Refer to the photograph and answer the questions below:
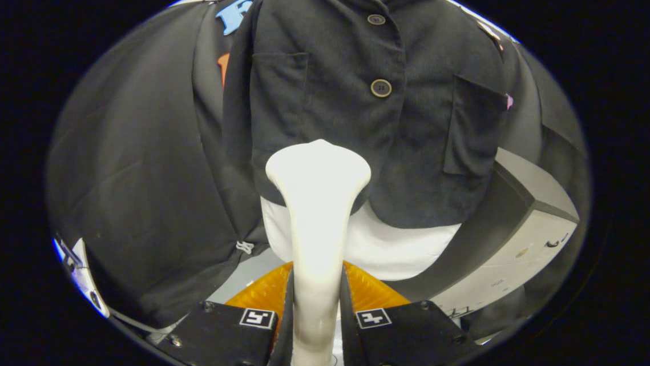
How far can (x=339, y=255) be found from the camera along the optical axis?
11.3 centimetres

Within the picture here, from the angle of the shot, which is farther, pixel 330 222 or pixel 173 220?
pixel 173 220

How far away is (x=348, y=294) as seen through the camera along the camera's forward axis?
8.3 cm

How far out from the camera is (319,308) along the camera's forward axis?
0.281 feet

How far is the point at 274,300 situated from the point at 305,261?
37mm

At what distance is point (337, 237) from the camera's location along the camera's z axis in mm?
119

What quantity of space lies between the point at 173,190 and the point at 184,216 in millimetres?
130

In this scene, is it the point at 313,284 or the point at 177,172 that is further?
the point at 177,172

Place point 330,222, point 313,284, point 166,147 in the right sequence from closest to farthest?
point 313,284
point 330,222
point 166,147

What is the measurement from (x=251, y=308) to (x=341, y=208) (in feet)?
0.312

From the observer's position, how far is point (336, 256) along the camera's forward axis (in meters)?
0.111

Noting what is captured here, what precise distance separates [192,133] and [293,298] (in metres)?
0.725

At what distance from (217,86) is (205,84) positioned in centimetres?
5.8

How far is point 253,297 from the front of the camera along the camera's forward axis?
0.251 feet

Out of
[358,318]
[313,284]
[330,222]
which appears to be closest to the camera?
[358,318]

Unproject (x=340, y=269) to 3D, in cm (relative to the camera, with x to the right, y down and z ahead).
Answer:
(1.1, 6.5, 10.9)

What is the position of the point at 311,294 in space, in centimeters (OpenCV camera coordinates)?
(-0.8, 7.8, 9.2)

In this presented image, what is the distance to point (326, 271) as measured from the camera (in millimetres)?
103

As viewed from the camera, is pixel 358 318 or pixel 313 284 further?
pixel 313 284

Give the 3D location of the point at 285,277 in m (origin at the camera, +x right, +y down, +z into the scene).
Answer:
(-0.027, 0.072, 0.106)

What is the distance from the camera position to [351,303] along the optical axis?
0.073m

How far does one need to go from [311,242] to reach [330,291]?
39 millimetres

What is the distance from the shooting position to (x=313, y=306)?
8.7 centimetres
